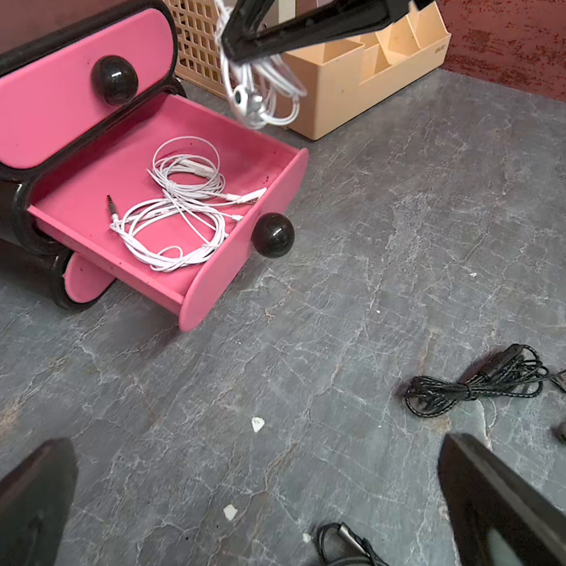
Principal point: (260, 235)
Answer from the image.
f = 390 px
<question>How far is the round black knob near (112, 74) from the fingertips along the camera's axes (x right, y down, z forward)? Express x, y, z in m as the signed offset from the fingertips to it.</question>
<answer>[-0.096, -0.150, 0.157]</answer>
